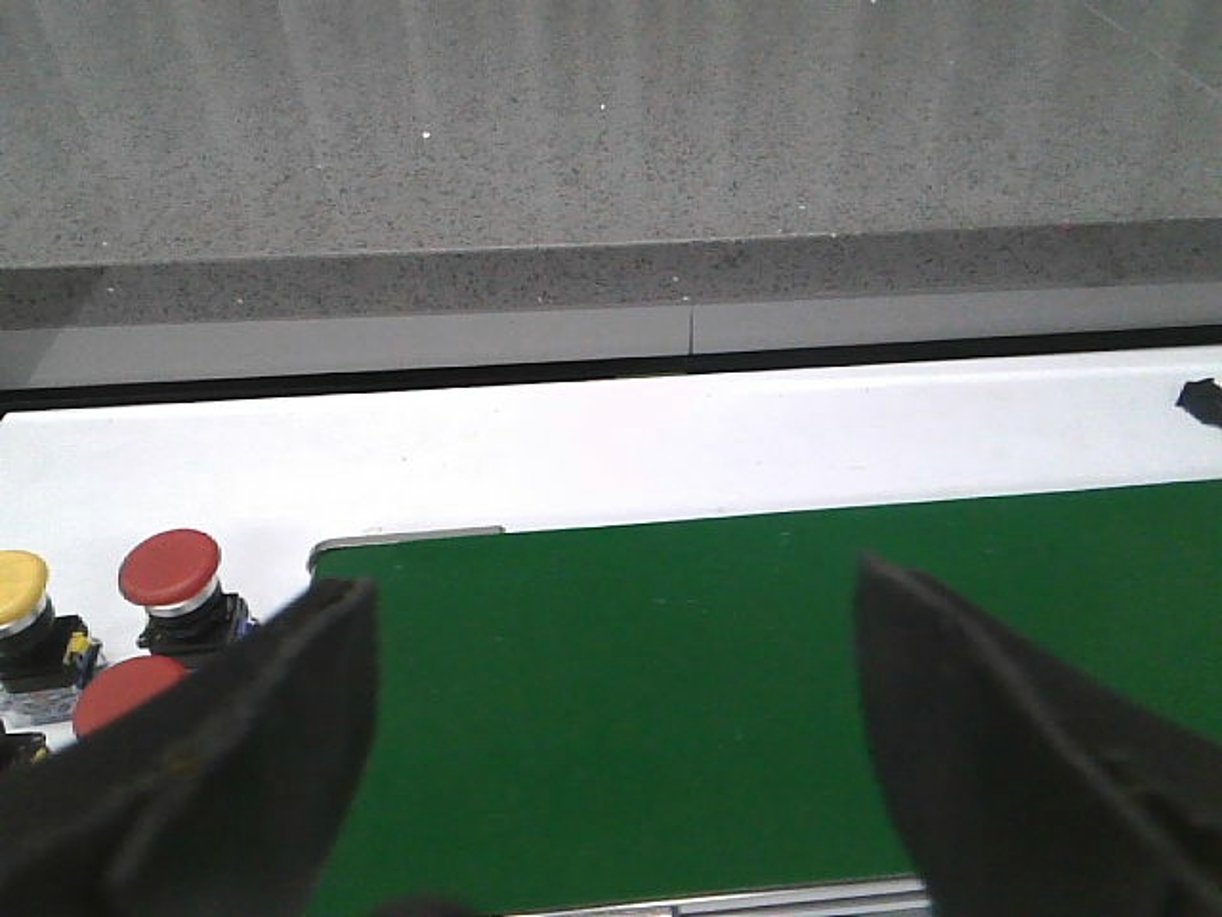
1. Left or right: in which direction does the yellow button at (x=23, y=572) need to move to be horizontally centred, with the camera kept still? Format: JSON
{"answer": "right"}
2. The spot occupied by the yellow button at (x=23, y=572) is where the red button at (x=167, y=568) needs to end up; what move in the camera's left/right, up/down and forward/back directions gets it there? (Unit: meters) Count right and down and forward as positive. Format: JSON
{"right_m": -0.055, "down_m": 0.001, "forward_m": -0.001}
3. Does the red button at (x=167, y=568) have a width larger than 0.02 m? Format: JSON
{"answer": true}
